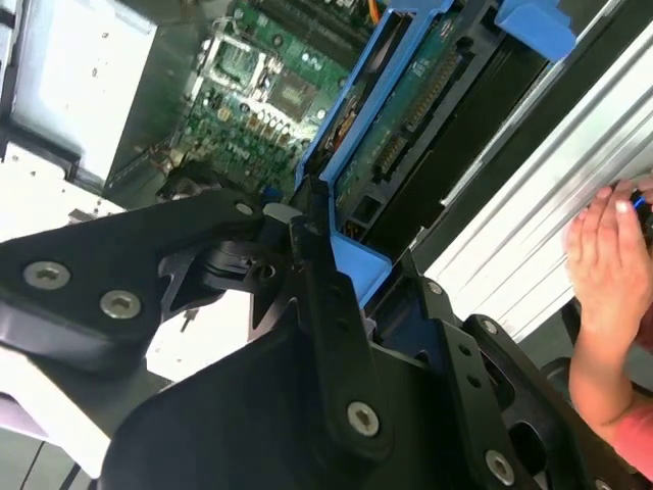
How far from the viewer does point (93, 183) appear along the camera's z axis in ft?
1.07

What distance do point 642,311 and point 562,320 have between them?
0.50 m

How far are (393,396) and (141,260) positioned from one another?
2.16 inches

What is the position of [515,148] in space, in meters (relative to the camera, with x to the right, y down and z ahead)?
(0.131, -0.065, 0.275)

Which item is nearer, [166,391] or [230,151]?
[166,391]

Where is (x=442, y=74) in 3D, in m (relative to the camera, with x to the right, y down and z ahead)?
(0.032, -0.046, 0.109)

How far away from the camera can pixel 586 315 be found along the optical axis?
0.53m

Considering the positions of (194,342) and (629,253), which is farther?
(194,342)

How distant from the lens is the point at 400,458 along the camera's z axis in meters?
0.07

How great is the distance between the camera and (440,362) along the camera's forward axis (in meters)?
0.09

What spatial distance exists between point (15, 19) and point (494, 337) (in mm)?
337

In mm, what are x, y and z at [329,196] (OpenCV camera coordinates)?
(2, -16, 141)

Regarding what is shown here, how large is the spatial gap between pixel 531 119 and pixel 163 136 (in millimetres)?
342

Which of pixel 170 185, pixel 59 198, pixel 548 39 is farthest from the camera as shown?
pixel 170 185

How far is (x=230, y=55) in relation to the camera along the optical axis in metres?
0.40

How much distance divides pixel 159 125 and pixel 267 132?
10.9 cm

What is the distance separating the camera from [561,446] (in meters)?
0.09

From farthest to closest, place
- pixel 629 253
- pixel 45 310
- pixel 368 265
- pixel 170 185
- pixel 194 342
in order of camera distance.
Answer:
pixel 194 342 → pixel 629 253 → pixel 170 185 → pixel 368 265 → pixel 45 310

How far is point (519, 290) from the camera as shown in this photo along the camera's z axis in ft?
1.80

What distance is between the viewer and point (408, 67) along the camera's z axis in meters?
0.13

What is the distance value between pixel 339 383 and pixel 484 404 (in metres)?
0.03

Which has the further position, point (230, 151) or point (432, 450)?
point (230, 151)

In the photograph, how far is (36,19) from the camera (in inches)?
10.47
